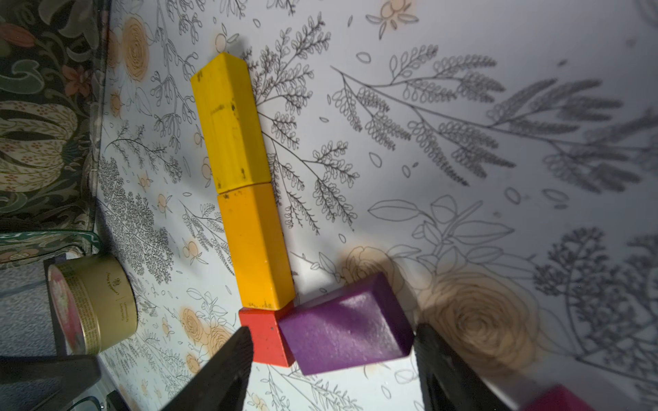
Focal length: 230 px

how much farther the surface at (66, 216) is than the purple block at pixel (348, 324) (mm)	145
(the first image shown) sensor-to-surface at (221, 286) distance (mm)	163
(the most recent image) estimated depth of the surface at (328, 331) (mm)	102
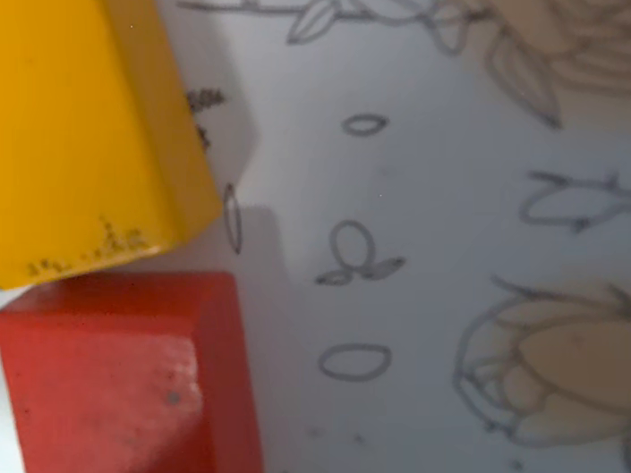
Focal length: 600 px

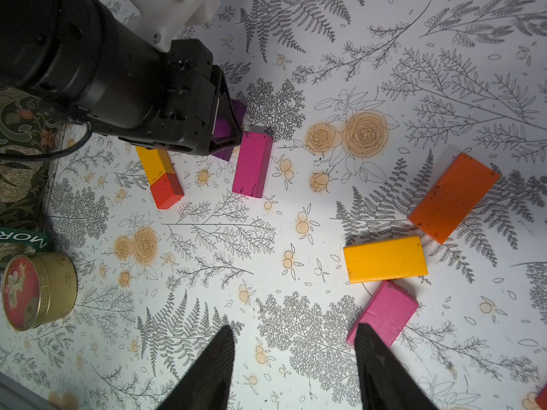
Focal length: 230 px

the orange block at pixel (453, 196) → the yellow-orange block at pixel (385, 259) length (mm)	66
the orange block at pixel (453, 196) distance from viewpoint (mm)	162
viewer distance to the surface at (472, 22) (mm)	172
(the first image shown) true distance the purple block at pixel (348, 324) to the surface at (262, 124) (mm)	99
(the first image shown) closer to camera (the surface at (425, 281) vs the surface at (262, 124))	surface at (425, 281)
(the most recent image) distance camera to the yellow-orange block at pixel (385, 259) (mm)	179
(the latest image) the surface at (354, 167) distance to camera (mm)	206
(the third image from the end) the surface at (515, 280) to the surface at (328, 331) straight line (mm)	73
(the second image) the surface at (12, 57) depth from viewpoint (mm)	64
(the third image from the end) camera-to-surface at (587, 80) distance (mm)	63
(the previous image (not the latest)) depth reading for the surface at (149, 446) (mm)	76
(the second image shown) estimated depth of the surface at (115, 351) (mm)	73
